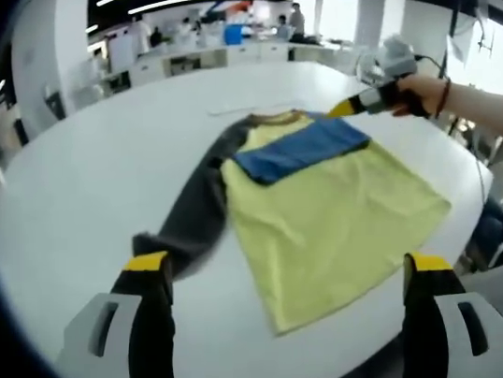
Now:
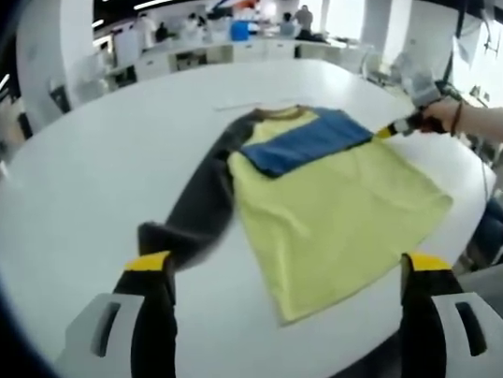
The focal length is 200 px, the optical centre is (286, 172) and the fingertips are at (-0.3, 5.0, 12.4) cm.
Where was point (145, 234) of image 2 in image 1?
[139, 245]
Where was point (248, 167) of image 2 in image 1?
[241, 175]
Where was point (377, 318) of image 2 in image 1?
[374, 326]
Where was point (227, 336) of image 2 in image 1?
[223, 345]
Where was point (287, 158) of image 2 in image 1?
[280, 165]
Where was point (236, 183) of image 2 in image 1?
[229, 192]
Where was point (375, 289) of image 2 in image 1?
[370, 298]
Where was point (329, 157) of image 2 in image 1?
[324, 163]
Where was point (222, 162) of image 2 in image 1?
[215, 170]
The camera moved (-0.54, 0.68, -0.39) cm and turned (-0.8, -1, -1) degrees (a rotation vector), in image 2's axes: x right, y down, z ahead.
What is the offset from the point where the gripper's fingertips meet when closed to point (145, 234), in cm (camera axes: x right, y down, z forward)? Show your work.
In image 1: (139, 245)
Lens distortion: too large to triangulate
Estimated depth ~ 20.9 cm
Right of the camera ~ -18.9 cm
Down from the camera ~ 8.3 cm
From the fingertips = (right, down, depth) - fingertips = (-18.9, 8.3, 20.9) - (-0.3, 5.0, 12.4) = (-18.6, 3.3, 8.5) cm
Is that point where the fingertips would close? no
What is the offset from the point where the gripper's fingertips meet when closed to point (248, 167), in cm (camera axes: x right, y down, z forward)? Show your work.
In image 1: (241, 175)
Lens distortion: small
Corrected for the turn = (241, 175) rotated by (0.8, 1, 1) degrees = (245, 171)
Shift in y = 171 - 167 = 4 px, too small to triangulate
Estimated depth ~ 31.4 cm
Right of the camera ~ -6.1 cm
Down from the camera ~ -0.9 cm
From the fingertips = (right, down, depth) - fingertips = (-6.1, -0.9, 31.4) - (-0.3, 5.0, 12.4) = (-5.8, -5.9, 19.0) cm
Is that point where the fingertips would close? no
